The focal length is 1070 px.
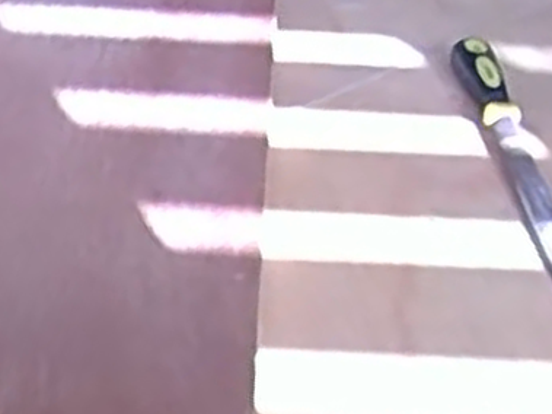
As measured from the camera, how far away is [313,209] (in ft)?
2.225

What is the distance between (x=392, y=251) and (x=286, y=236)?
2.57 inches

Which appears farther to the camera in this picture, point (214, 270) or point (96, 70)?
point (96, 70)

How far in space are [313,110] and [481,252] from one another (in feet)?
0.542

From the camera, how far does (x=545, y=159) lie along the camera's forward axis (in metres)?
0.775

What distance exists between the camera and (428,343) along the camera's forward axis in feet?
1.962

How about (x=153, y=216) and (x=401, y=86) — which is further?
(x=401, y=86)

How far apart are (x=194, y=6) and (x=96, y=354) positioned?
1.227ft

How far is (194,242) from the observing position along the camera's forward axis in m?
0.603

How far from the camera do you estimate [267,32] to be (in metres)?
0.803

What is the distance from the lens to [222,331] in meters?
0.547

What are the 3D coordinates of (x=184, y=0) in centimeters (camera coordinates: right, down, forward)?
(-7.2, -16.2, 83.1)

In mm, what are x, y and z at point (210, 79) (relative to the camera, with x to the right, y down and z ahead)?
(-46, -89, 742)

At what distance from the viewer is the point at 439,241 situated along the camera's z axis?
0.669 metres

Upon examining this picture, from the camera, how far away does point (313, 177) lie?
0.704 meters

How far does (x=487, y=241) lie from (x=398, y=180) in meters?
0.075

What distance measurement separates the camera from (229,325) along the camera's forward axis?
0.551m

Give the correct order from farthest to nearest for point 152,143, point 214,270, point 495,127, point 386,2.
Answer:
point 386,2, point 495,127, point 152,143, point 214,270

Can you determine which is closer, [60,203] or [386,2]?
[60,203]

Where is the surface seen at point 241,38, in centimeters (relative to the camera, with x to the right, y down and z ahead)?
(-2.6, -12.6, 79.4)

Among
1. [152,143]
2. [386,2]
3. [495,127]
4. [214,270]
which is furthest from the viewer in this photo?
[386,2]

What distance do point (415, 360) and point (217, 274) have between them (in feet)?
0.379

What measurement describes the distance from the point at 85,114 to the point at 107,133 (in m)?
0.027
